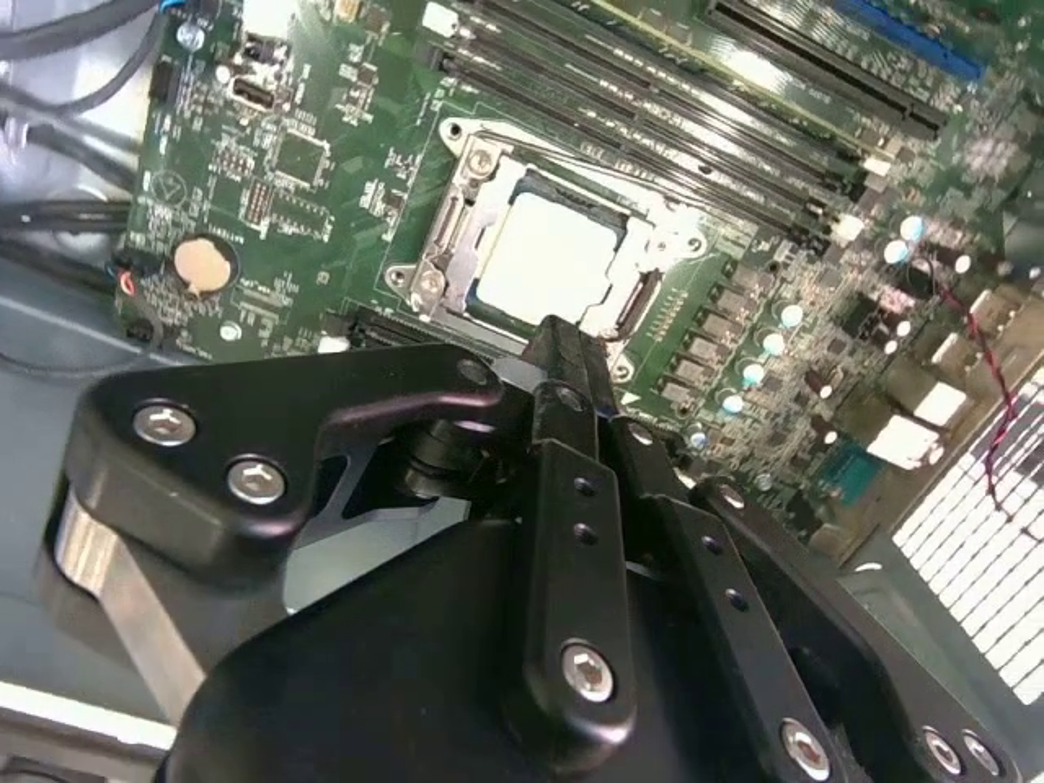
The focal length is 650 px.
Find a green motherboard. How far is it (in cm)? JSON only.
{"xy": [723, 183], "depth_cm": 22.8}
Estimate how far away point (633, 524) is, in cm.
10.6
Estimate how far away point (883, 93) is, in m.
0.208
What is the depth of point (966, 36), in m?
0.185
